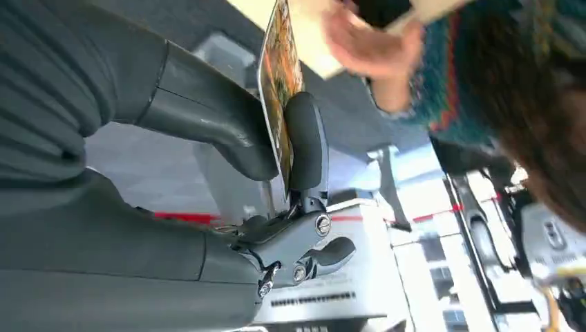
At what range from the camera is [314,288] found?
210.14 inches

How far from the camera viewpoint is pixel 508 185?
1667mm

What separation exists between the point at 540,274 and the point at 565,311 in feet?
0.855

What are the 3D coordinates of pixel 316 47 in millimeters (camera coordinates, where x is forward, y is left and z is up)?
(552, -43, 223)

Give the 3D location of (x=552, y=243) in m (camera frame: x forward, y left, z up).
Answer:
(1.401, -1.226, -0.358)

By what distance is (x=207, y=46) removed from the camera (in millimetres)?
1482

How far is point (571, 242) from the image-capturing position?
136.6cm

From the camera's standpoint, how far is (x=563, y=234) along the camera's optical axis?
1386 mm

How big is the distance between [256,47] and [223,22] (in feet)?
0.815

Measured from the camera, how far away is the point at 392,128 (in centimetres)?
320.1

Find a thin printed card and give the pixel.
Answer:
(280, 83)

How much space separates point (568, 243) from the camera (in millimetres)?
1372

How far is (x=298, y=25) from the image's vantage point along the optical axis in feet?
1.614
